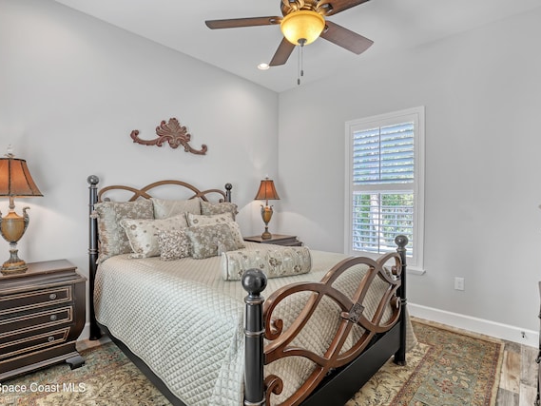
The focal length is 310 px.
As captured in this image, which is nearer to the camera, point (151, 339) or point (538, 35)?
point (151, 339)

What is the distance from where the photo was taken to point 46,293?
7.00 feet

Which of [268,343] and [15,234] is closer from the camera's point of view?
[268,343]

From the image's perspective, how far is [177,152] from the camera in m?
3.48

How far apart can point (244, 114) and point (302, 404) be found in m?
3.57

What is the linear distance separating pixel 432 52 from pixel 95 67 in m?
3.35

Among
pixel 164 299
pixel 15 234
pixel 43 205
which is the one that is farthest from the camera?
pixel 43 205

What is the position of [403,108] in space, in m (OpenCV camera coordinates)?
(1.46, -1.04, 3.46)

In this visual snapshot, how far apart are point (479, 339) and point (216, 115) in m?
3.61

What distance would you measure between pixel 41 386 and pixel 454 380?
2848 millimetres

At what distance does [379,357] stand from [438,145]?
2.22 metres

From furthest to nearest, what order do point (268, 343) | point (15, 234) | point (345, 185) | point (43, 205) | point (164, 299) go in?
point (345, 185)
point (43, 205)
point (15, 234)
point (164, 299)
point (268, 343)

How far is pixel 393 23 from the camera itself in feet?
9.55

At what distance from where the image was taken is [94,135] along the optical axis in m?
2.84

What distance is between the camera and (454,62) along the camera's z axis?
123 inches

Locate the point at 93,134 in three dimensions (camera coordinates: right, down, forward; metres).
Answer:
(-1.65, -0.64, 2.84)

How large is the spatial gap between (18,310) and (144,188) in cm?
147

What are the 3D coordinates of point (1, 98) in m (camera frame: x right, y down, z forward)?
(-2.10, -0.82, 2.34)

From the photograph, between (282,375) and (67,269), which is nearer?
(282,375)

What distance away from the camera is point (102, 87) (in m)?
2.89

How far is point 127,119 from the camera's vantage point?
306 centimetres

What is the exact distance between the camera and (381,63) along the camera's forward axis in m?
3.62

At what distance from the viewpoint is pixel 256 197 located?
4.21 meters
